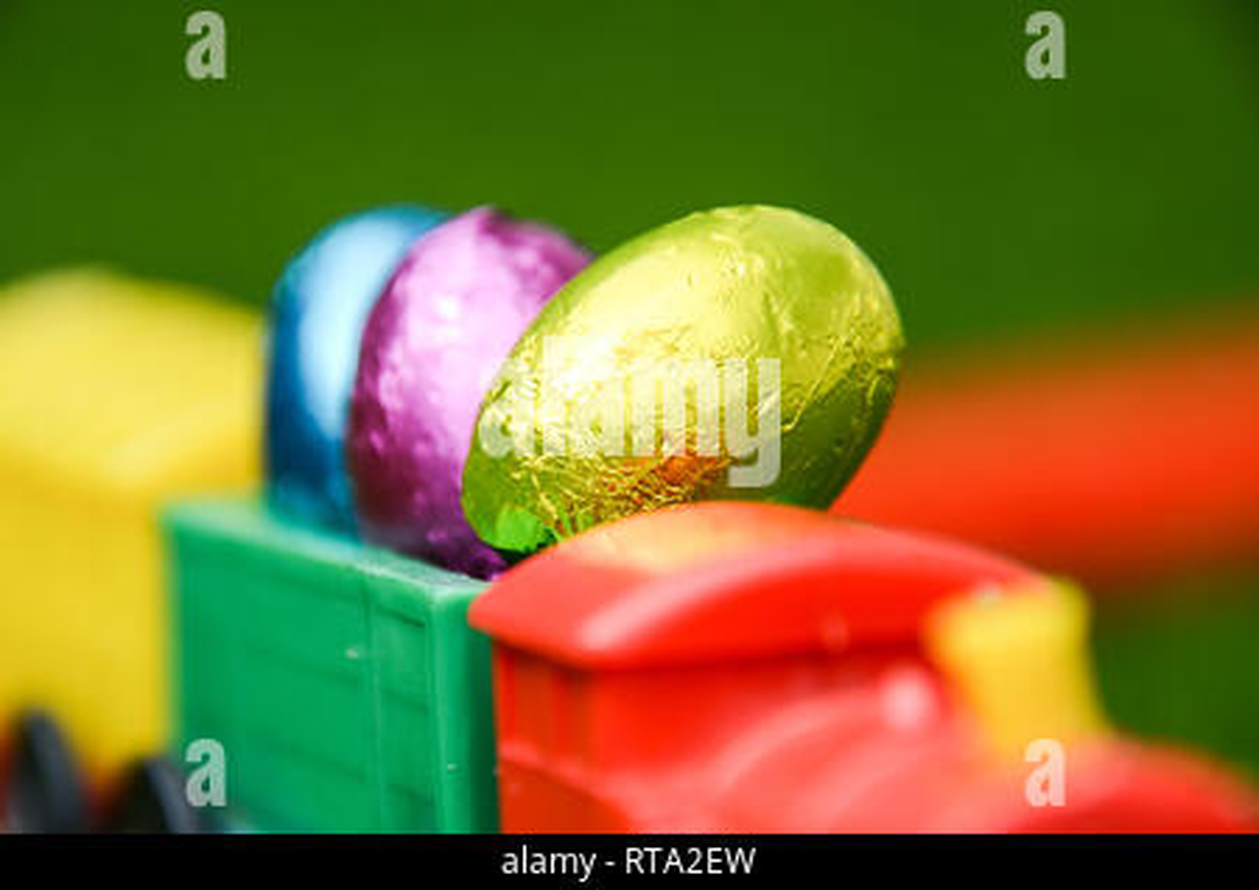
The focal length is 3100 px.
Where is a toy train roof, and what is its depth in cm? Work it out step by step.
Pixel: (728, 589)
Endpoints: (471, 611), (1030, 572)
Apparent size = sqrt((1030 - 471)^2 + (611 - 572)^2) = 560 px
Actual size ≈ 4.4 cm
Depth = focal length * actual size / apparent size = 3100 * 4.4 / 560 = 24.4 cm
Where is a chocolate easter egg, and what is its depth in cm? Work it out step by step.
Pixel: (689, 382)
Endpoints: (465, 482), (885, 286)
Apparent size = sqrt((885 - 465)^2 + (482 - 286)^2) = 463 px
Actual size ≈ 3.9 cm
Depth = focal length * actual size / apparent size = 3100 * 3.9 / 463 = 26.1 cm
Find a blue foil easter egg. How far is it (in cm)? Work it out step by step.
Pixel: (325, 356)
Endpoints: (289, 513), (362, 214)
Apparent size = sqrt((362 - 289)^2 + (513 - 214)^2) = 308 px
Actual size ≈ 3.0 cm
Depth = focal length * actual size / apparent size = 3100 * 3.0 / 308 = 30.2 cm
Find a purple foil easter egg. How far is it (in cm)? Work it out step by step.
Pixel: (443, 376)
Endpoints: (390, 544), (493, 211)
Apparent size = sqrt((493 - 390)^2 + (544 - 211)^2) = 349 px
Actual size ≈ 3.1 cm
Depth = focal length * actual size / apparent size = 3100 * 3.1 / 349 = 27.5 cm
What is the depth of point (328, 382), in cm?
30.1
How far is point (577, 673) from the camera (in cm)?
24.0
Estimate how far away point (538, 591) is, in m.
0.248
